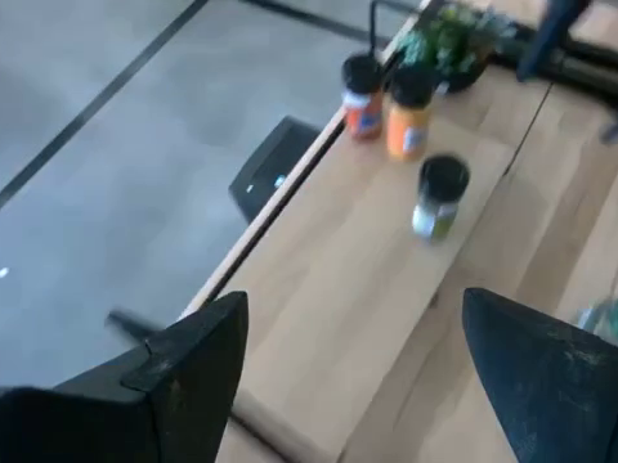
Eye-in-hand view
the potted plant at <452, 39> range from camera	50.7 cm.
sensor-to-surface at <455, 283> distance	47.6 cm.
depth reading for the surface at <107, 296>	141.4 cm.
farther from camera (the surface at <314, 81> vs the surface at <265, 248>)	The surface at <314, 81>.
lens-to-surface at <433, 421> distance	41.8 cm.
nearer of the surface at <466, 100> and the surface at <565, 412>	The surface at <565, 412>.
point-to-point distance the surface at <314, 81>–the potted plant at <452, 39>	126.8 cm.
